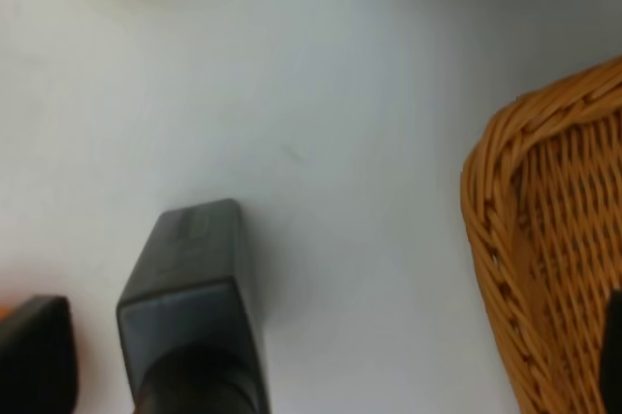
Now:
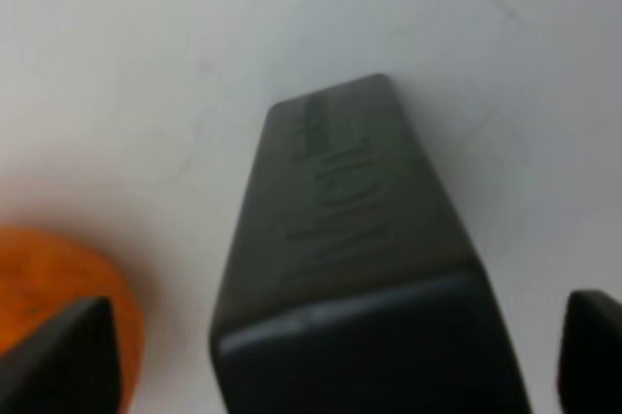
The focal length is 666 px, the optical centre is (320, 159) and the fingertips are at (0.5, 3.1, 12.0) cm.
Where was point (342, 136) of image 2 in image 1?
[197, 230]
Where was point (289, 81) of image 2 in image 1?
[171, 200]
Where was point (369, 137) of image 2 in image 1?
[211, 231]
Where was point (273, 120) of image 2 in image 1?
[159, 222]
